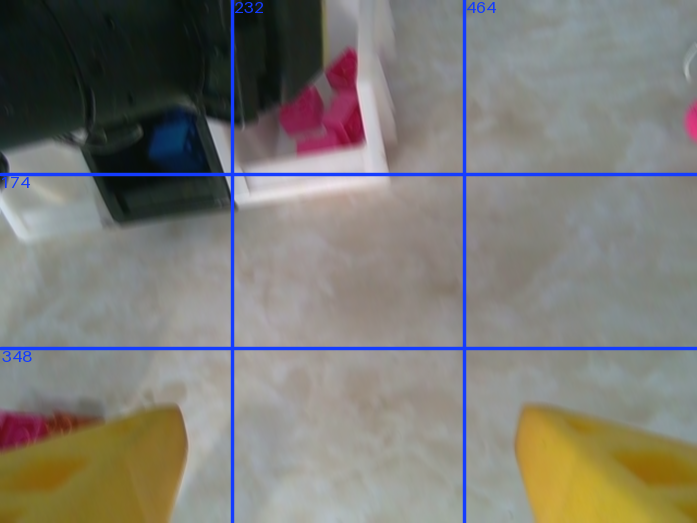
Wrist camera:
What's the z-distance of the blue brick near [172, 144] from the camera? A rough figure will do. Depth: 374 mm.
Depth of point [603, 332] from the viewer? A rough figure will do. Looks like 234 mm.
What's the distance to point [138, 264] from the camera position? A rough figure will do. About 379 mm from the camera.
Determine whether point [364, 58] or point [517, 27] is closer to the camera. The nearer one is point [364, 58].
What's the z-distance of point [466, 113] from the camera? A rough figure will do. I'd estimate 325 mm.
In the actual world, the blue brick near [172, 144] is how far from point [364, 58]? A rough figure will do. Somewhere around 195 mm.
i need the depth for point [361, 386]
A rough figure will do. Approximately 268 mm.
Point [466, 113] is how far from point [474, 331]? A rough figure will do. That's roughly 170 mm.
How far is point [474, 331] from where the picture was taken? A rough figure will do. About 258 mm from the camera.
